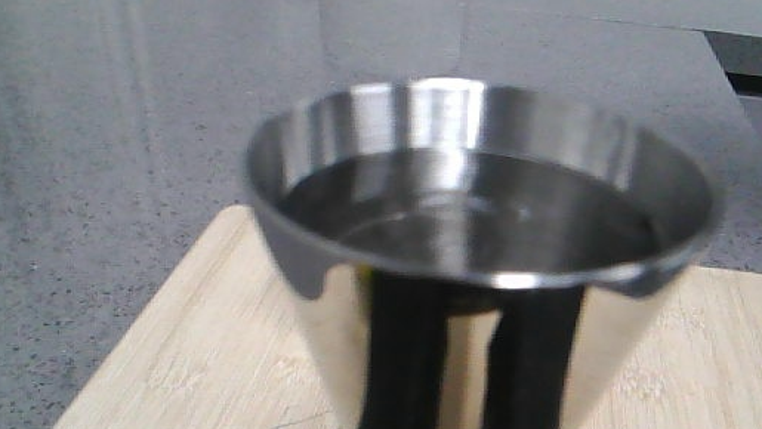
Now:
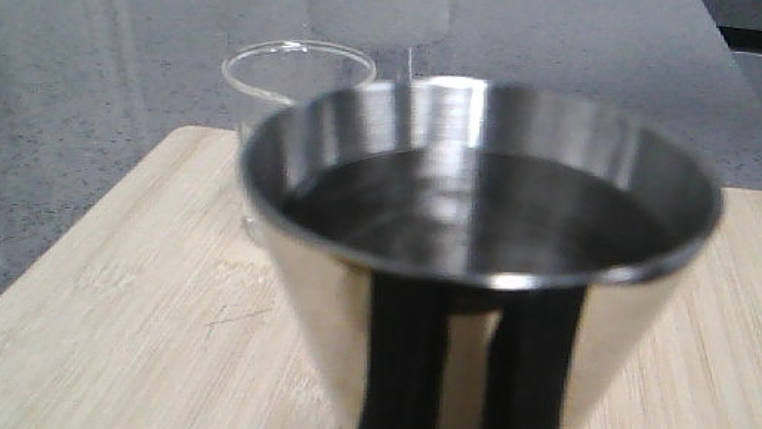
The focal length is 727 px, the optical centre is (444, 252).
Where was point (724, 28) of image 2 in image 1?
[732, 75]
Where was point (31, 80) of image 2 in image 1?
[73, 145]
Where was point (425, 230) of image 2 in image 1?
moved
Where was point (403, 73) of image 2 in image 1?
hidden
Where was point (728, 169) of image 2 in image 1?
[748, 243]
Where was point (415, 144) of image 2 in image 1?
moved
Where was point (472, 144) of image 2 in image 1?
moved
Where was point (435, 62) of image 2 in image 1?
hidden
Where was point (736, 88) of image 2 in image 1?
[750, 151]
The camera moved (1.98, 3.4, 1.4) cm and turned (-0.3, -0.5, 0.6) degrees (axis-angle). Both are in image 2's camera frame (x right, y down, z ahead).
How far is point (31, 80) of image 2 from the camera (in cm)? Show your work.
Same point in image 1: (73, 145)
Lens distortion: small
Corrected for the turn = (73, 145) rotated by (0.3, 0.5, -0.6) degrees = (80, 145)
Shift in y = 145 - 80 = 65 px
Pixels from centre = 145 - 252 = -107 px
Depth = (focal length * move down - pixels from centre * move ahead) / shift = (727 * 3.4 - (-107) * 1.4) / 65 = (2471.8 - (-149.8)) / 65 = 2621.6 / 65 = 40.3 cm
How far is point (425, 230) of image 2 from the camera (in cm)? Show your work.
Same point in image 1: it moved, so can't triangulate
Depth ≈ 10.8 cm
